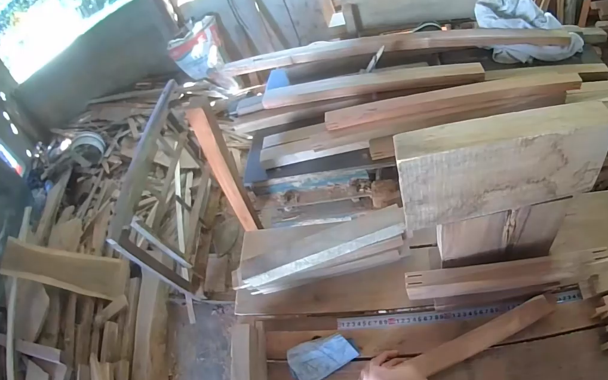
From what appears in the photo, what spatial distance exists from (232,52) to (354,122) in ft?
6.608

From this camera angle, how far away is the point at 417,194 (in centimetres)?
39.7

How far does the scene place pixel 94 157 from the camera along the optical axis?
2828 mm

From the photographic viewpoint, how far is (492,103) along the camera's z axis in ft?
2.562

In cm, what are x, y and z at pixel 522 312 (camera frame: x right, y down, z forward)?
(33.9, 19.9, 48.5)

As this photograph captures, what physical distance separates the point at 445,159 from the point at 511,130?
0.256 feet

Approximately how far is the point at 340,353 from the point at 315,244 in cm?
19.0

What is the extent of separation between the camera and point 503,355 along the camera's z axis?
48.9cm

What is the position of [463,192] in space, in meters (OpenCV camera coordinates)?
(0.181, 0.002, 0.390)

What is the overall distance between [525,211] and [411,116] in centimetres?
47.3

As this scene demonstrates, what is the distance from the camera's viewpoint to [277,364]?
2.060 feet

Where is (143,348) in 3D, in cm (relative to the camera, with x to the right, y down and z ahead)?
(-91.8, 81.8, 173.3)

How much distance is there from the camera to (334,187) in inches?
37.91

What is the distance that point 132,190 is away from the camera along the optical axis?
1321 mm

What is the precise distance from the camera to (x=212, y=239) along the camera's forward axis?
193.1 centimetres

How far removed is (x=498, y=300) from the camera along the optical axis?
528 millimetres
